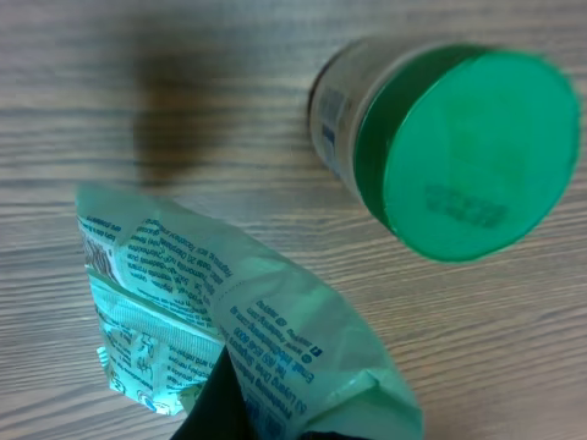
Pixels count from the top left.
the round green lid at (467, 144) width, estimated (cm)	6.1
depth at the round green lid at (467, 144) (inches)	4.4
